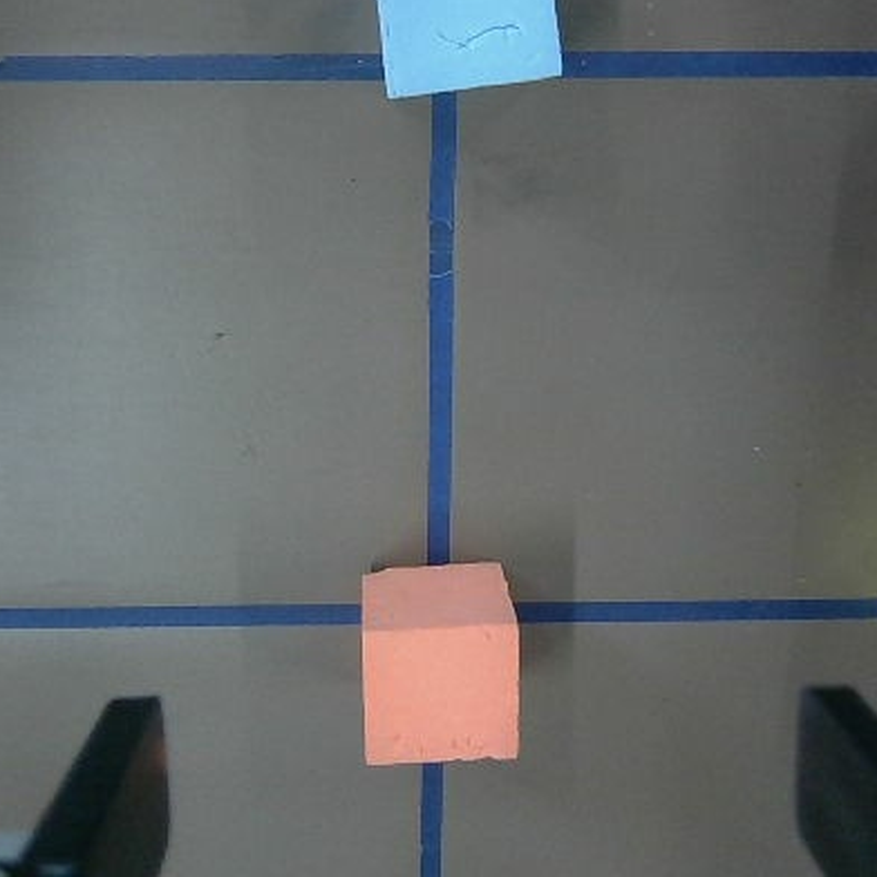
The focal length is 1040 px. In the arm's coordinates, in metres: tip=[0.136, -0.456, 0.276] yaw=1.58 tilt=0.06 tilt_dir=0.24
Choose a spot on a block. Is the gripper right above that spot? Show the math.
Block: pixel (441, 625)
Spot straight below the gripper: (418, 364)
Gap right in the picture: about 0.006 m
Gap up in the picture: about -0.092 m
Picture right, in the arm's axes = (cos(yaw), sin(yaw)) = (cos(1.58), sin(1.58)) = (-0.009, 1.000)
Picture up, in the arm's axes = (-sin(yaw), cos(yaw)) = (-1.000, -0.009)
Move = gap right * picture right + gap up * picture up = 0.006 * (-0.009, 1.000) + (-0.092) * (-1.000, -0.009) = (0.092, 0.007) m
Target = tip + move = (0.136, -0.456) + (0.092, 0.007) = (0.228, -0.449) m
Distance to move = sqrt(0.092^2 + 0.007^2) = 0.092 m
Lined up (within 0.02 m)? 0.092 >= 0.02, so no
